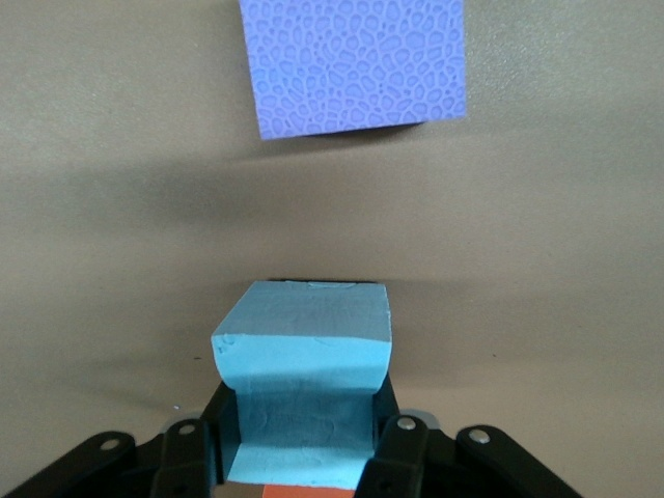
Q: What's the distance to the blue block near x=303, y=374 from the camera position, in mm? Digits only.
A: 139
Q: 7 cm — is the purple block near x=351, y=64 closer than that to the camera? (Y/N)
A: N
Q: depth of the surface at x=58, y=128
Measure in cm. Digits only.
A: 17
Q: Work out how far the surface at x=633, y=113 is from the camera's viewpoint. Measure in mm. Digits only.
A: 156
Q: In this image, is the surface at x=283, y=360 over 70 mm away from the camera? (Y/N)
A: Y
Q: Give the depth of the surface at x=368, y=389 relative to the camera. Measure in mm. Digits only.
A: 139
